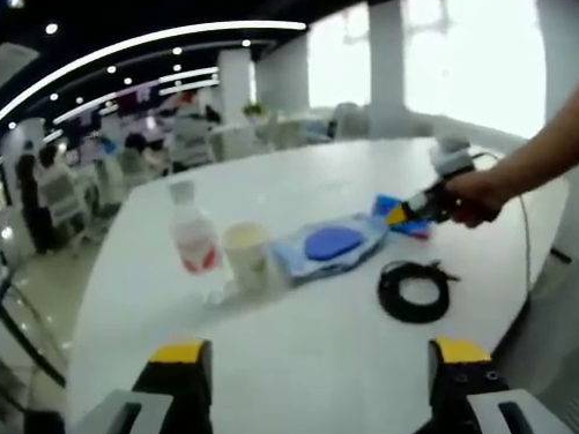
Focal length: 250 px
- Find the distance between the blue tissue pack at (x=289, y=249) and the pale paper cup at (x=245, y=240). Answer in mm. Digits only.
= 104
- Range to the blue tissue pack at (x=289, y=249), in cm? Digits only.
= 40.3
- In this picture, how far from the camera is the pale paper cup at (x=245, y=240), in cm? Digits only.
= 31.2
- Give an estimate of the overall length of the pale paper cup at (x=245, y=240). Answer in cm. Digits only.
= 9.6
